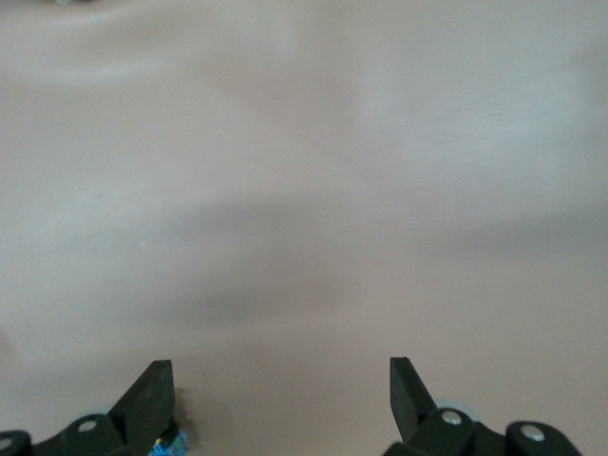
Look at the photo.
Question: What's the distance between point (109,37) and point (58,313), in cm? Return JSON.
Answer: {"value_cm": 31.5}

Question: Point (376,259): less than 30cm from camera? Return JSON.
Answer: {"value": false}

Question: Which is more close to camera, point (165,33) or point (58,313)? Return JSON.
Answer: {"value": "point (165,33)"}

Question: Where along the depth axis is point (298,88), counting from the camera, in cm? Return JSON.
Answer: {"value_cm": 36.3}

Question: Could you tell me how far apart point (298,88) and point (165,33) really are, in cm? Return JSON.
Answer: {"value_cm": 14.8}

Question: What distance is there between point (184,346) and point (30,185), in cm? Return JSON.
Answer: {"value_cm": 25.0}

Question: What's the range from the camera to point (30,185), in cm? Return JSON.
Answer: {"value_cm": 40.8}

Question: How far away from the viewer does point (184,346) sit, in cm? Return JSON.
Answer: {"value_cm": 41.9}

